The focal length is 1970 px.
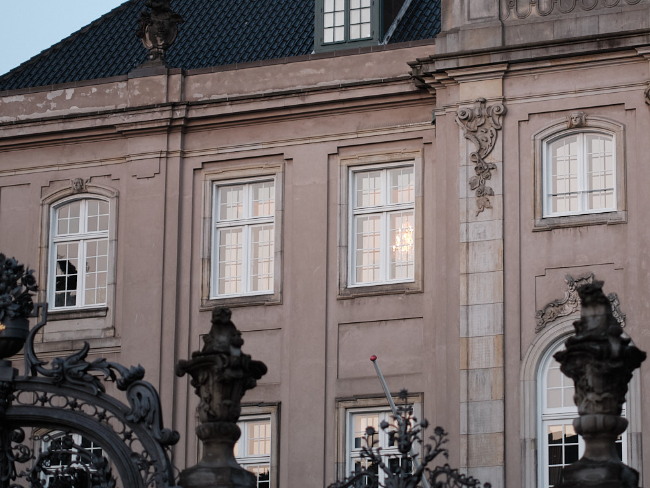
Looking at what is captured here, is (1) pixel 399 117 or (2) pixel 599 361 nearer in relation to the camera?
(2) pixel 599 361

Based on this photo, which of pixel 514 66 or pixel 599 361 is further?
pixel 514 66

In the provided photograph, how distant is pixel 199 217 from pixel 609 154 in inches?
263

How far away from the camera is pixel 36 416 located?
1542 cm

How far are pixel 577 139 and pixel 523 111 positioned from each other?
0.87m

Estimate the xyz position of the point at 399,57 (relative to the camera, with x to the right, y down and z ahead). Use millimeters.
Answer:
(1106, -2788, 29335)

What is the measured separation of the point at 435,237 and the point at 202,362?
14.6m

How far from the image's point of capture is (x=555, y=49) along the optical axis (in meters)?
27.3

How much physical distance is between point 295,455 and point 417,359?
7.46ft

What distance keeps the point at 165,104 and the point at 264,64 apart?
5.50 ft

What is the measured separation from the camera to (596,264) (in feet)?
88.1

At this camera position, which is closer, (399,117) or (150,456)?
(150,456)

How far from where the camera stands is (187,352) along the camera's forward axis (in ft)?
98.0

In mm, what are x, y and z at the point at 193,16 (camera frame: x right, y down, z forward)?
(-2280, -3926, 34101)

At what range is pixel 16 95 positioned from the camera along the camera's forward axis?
104ft

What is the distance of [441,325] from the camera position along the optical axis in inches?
1108

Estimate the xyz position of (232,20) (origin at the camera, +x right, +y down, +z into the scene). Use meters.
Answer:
(-1.58, -3.79, 33.44)

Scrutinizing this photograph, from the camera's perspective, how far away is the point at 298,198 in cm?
2970

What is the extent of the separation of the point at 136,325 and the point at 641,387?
8.13 m

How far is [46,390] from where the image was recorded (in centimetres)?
1542

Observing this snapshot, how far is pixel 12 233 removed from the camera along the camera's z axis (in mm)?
31565
